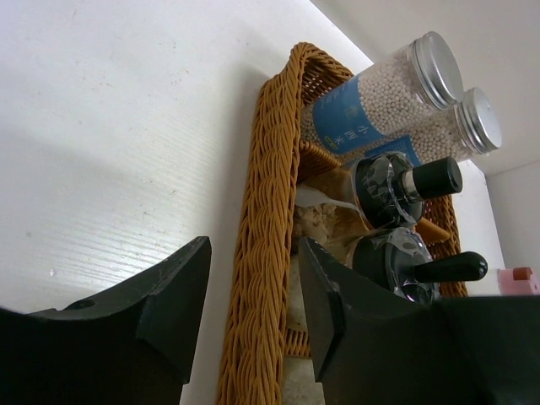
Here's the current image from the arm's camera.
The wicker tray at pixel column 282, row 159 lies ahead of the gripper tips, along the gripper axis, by 9.8 cm.
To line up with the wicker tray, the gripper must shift right.
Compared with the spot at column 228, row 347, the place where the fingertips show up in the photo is higher.
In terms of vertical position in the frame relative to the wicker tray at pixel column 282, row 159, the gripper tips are further down.
